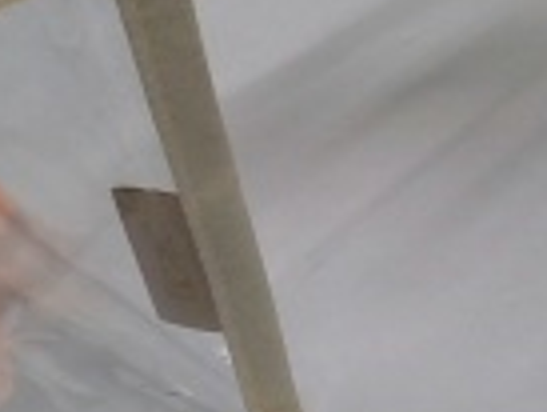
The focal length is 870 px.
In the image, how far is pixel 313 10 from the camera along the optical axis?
40.1 cm

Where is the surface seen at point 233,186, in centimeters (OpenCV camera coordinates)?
(-0.7, -0.3, 15.0)

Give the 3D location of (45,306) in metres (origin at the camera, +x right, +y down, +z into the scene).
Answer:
(-0.064, 0.028, 0.240)

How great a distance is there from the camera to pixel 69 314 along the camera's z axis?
0.235m

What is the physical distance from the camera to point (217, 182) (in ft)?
0.488

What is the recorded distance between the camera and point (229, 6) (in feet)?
1.387

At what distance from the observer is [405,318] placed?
0.699 feet

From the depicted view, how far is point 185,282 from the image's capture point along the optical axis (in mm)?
165

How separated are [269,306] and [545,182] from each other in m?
0.125

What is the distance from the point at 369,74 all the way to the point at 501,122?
64 mm

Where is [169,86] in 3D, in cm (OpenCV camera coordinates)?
(-1.6, -1.8, 14.0)

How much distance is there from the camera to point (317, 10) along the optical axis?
401mm

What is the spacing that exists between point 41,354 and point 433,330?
100 mm

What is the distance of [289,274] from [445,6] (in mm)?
192

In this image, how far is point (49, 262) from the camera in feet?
0.847

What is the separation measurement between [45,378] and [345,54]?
19.6 cm

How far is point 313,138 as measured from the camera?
0.983 feet
